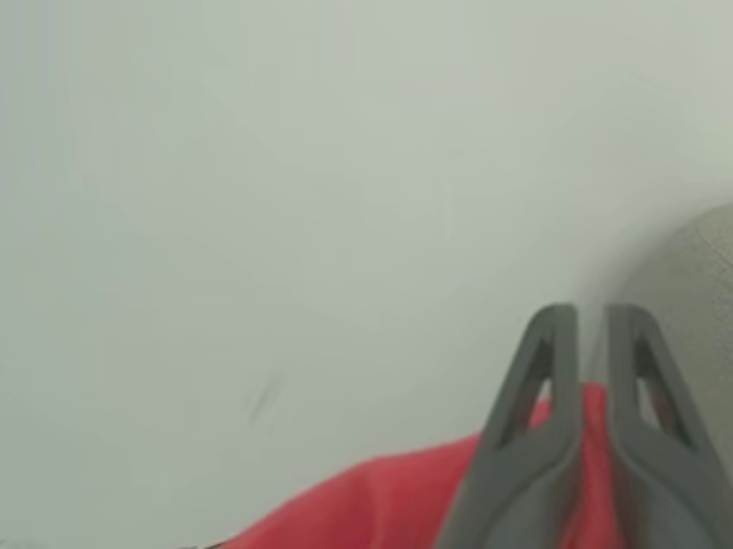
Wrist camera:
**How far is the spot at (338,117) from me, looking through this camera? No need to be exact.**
501mm.

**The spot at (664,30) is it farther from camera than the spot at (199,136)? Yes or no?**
Yes.

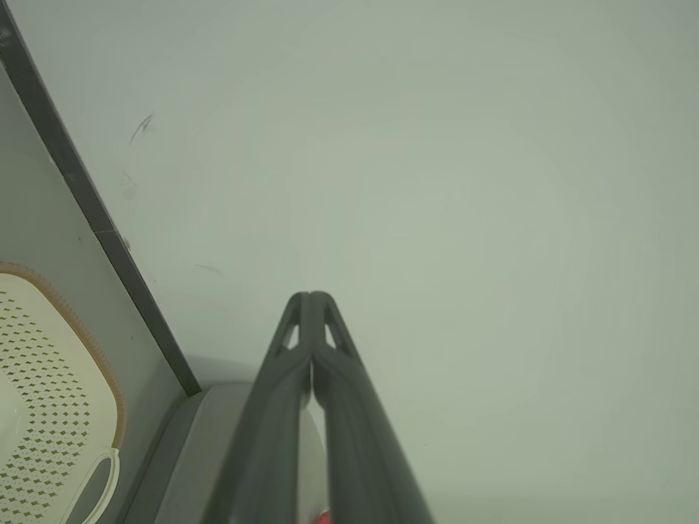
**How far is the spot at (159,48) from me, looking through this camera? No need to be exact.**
412mm.

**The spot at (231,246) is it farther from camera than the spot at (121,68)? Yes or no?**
Yes.

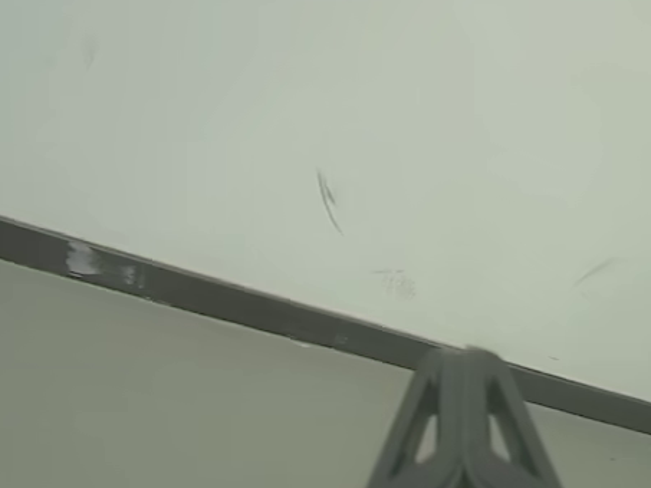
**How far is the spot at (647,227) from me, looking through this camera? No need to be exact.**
573mm.

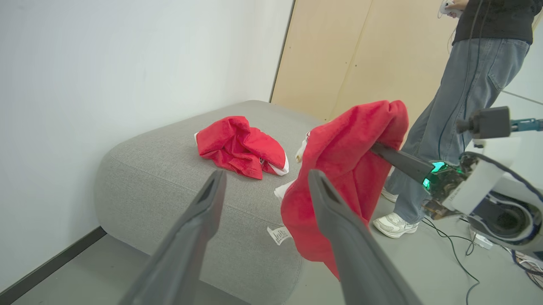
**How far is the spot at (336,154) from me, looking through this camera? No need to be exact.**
201mm.

